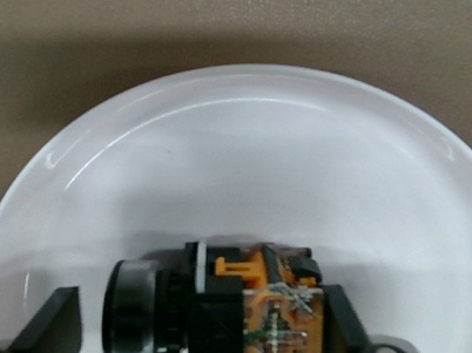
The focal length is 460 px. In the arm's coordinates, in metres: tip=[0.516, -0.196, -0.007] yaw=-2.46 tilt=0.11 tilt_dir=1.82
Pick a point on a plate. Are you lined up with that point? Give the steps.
Plate: at (233, 154)
Going straight down, the gripper lands at: (199, 298)
Gap right in the picture ≈ 0.013 m
Gap up in the picture ≈ 0.055 m
Picture right, in the arm's axes = (cos(yaw), sin(yaw)) = (cos(-2.46), sin(-2.46)) = (-0.777, -0.630)
Picture up, in the arm's axes = (-sin(yaw), cos(yaw)) = (0.630, -0.777)
Move = gap right * picture right + gap up * picture up = 0.013 * (-0.777, -0.630) + 0.055 * (0.630, -0.777) = (0.025, -0.051) m
Target = tip + move = (0.516, -0.196) + (0.025, -0.051) = (0.541, -0.247) m
Distance to move = sqrt(0.025^2 + (-0.051)^2) = 0.057 m
Lined up (within 0.02 m)? 0.057 >= 0.02, so no
